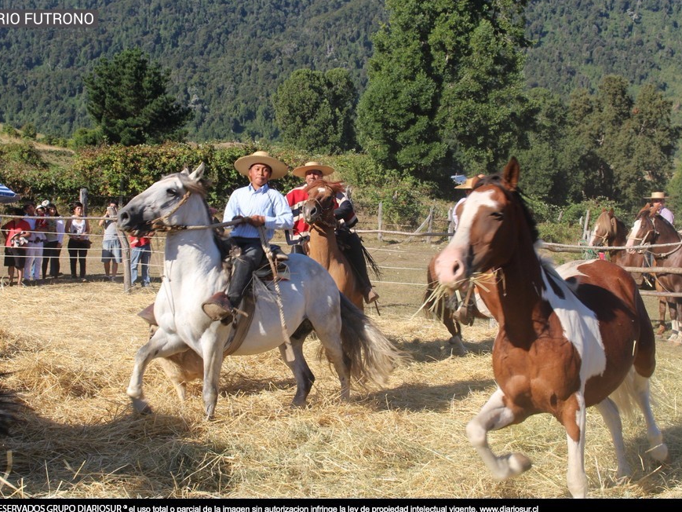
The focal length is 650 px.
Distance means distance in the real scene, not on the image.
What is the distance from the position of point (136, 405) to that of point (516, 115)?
34879 millimetres

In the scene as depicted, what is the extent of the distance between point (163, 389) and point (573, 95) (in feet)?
188

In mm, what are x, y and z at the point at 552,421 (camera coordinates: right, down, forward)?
(1740, 1363, 5378)

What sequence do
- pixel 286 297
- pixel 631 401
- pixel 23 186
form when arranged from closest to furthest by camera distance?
1. pixel 631 401
2. pixel 286 297
3. pixel 23 186

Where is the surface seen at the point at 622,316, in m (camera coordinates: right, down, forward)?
(1.81, 0.39, 4.20)

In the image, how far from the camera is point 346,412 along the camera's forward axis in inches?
221

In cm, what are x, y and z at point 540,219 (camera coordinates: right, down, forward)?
(977, -179, 3197)

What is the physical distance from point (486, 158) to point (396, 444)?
3123 cm

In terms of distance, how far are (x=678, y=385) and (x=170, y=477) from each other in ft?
17.3

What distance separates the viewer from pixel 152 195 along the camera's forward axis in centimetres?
494

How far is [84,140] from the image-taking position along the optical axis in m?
34.6

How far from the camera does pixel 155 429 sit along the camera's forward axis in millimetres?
4854

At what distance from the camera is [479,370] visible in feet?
24.7

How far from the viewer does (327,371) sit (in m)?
7.16

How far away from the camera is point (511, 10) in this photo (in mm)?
35768

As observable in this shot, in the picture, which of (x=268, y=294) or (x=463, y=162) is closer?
(x=268, y=294)

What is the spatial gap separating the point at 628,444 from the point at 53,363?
16.8 feet

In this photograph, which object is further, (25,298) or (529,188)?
(529,188)

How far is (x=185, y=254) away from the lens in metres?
5.17

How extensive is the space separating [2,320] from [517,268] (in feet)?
25.5

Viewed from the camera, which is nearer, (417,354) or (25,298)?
(417,354)

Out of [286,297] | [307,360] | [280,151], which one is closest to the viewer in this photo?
[286,297]

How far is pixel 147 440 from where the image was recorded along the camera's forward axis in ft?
15.4
